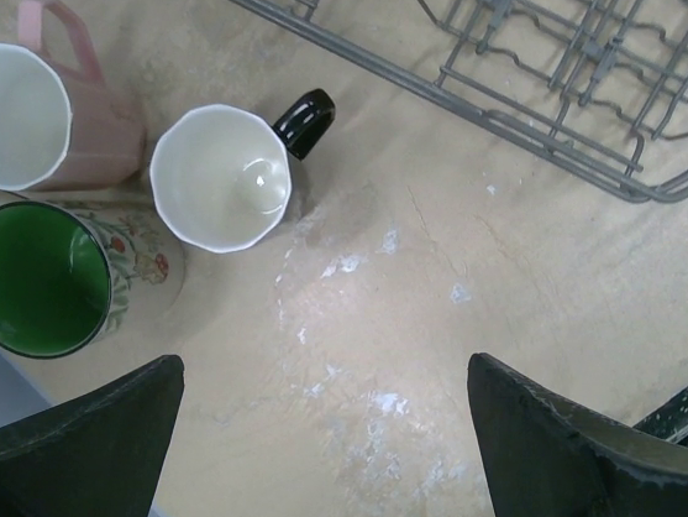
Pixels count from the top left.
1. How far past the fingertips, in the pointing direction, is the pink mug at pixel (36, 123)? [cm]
21.3 cm.
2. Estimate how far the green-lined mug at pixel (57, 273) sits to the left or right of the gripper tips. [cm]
22.6 cm to the left.
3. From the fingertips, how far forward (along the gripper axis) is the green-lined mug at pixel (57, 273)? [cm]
18.4 cm.
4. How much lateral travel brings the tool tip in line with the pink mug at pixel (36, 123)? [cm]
20.0 cm to the left.
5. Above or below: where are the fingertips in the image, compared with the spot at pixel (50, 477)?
Above.
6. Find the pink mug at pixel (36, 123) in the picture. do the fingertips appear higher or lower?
Lower.
